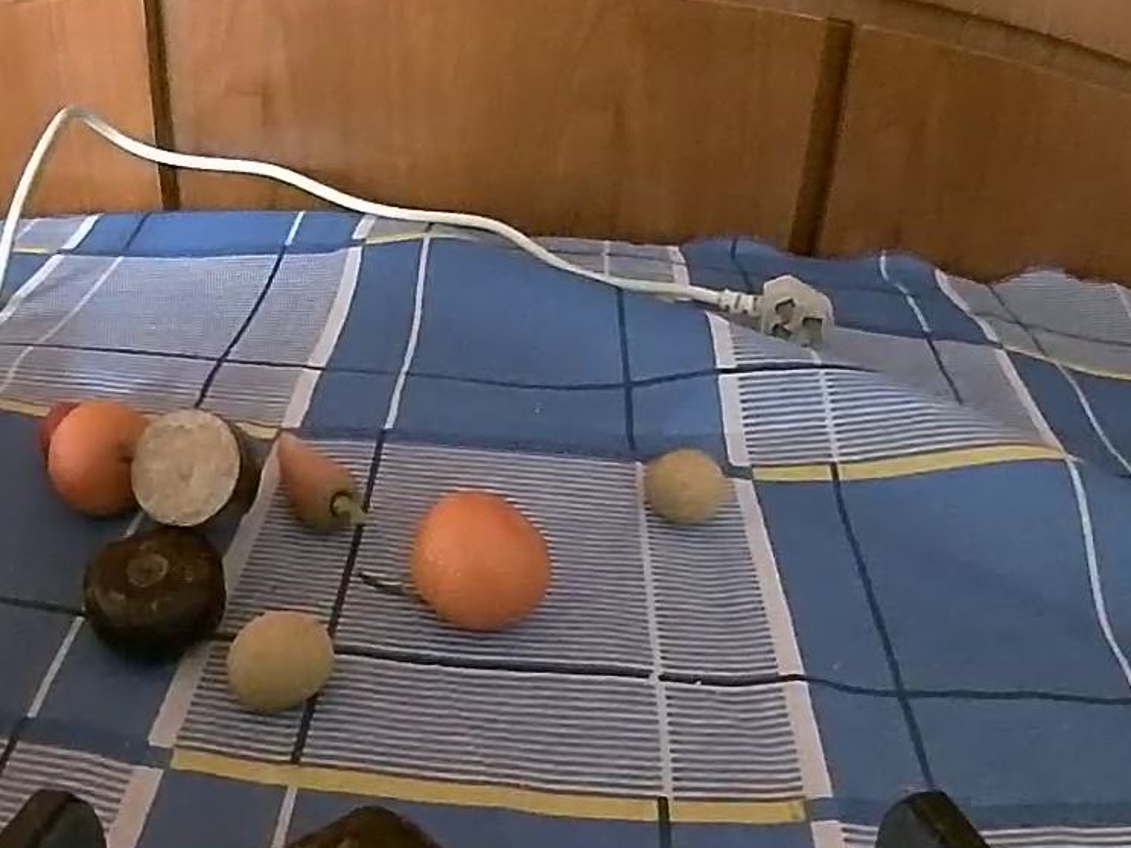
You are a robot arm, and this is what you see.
From which side should air be blown at the tan ball to move it away from the photo's middle, left or right?
right
Sorting the tan ball and the cut pale fruit at 186,469 by pixel row counted from the top, smallest first, which ends up first in the list: the cut pale fruit at 186,469 or the tan ball?
the cut pale fruit
